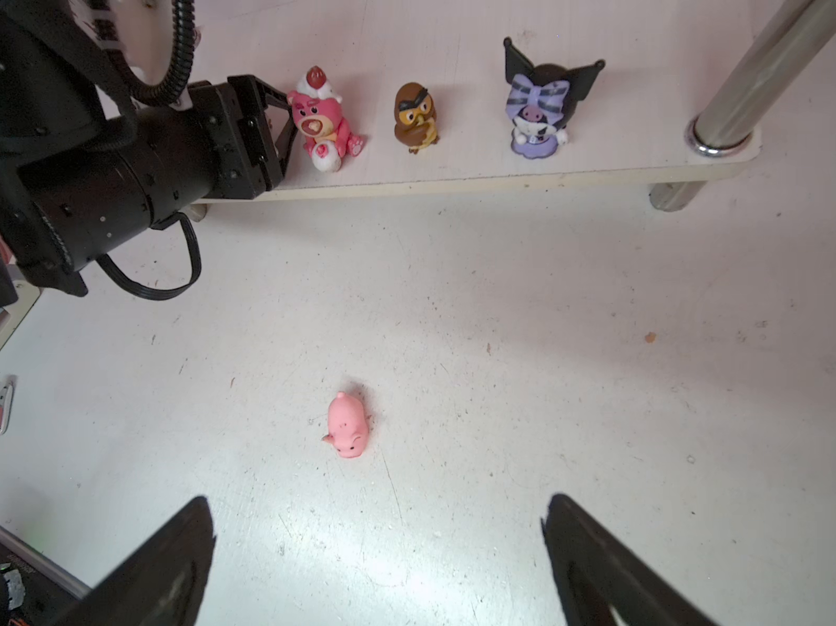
Which way is the smooth pink pig from the gripper, left or right? In the photo, the smooth pink pig is found to the left of the gripper.
Tell me whether the jaws would still fall short of the smooth pink pig once pushed 0.35 metres along their axis. Yes or no? no
